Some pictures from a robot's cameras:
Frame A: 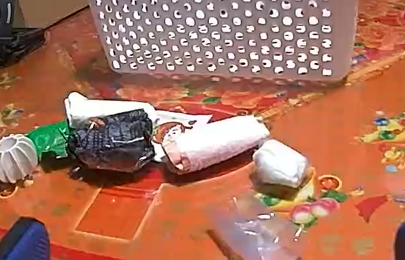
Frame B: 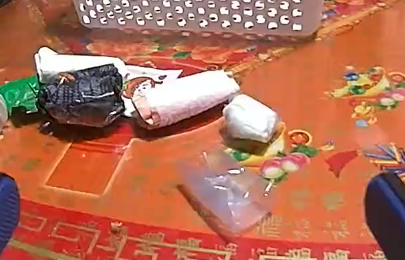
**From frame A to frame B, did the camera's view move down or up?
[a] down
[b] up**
a

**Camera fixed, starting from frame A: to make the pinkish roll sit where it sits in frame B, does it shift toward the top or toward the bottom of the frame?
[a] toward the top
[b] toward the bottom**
a

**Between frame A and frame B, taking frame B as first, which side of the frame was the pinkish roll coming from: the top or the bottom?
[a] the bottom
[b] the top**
b

